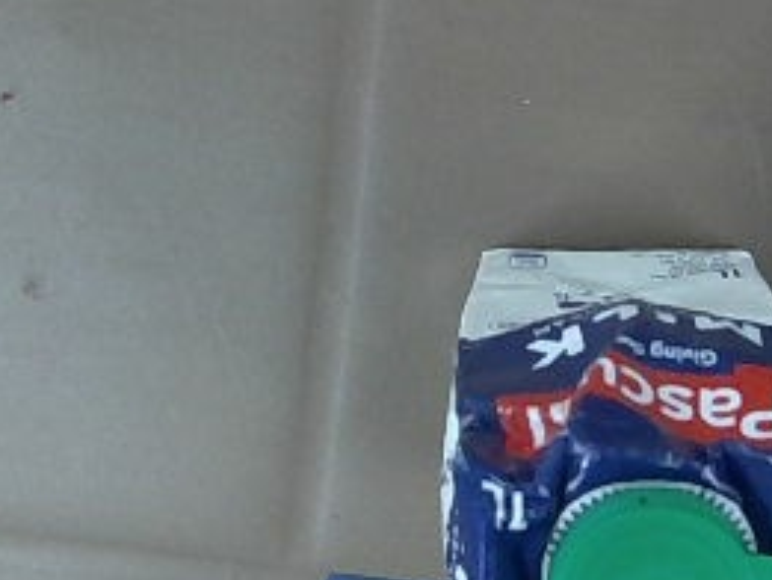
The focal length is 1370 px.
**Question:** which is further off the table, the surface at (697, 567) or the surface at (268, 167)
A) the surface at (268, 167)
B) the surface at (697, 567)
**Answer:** B) the surface at (697, 567)

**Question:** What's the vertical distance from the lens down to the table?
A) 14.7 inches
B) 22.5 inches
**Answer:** A) 14.7 inches

